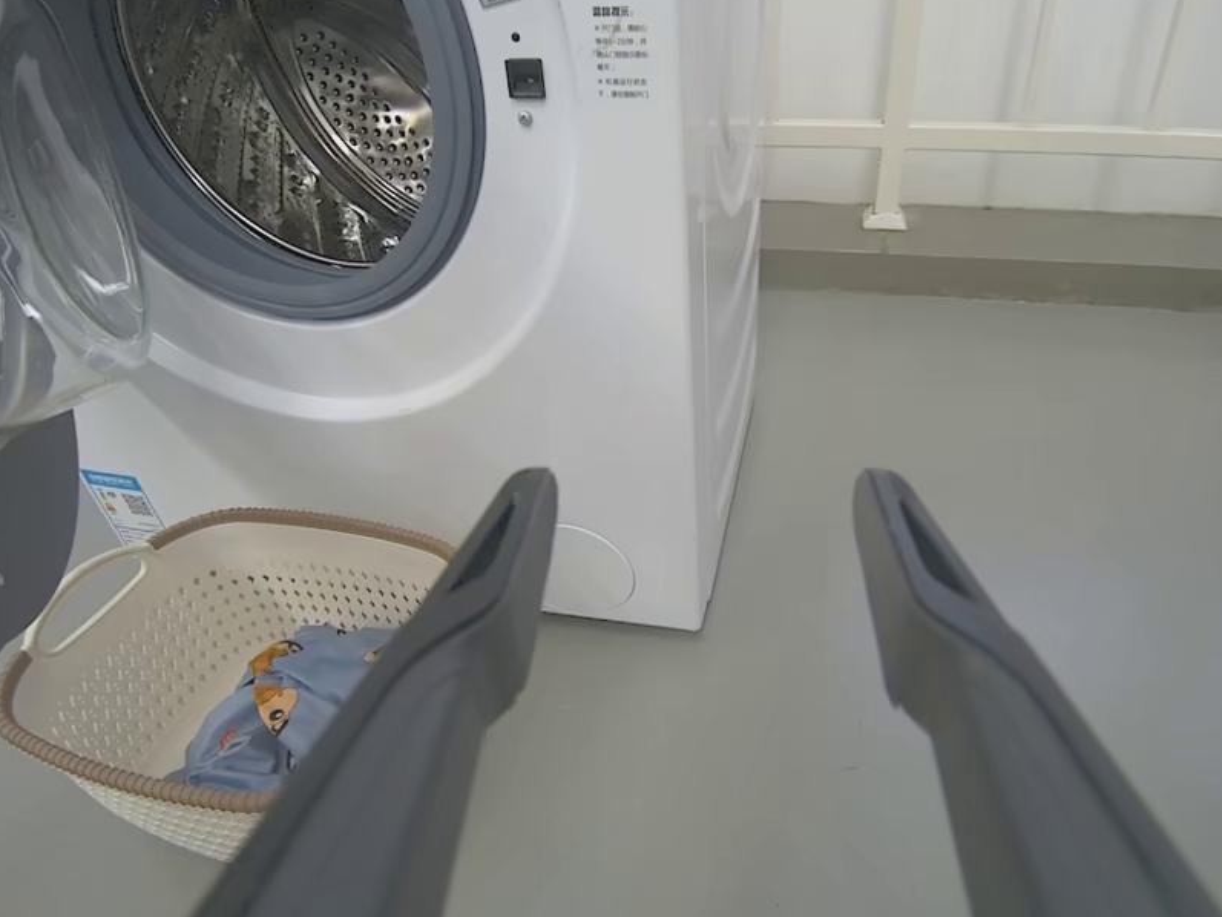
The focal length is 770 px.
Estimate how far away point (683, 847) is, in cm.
49.0
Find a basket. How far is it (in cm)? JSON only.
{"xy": [105, 696], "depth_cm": 53.8}
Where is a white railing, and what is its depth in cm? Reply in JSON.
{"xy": [896, 134], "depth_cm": 116.9}
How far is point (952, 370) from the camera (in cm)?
100.3
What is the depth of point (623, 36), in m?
0.389
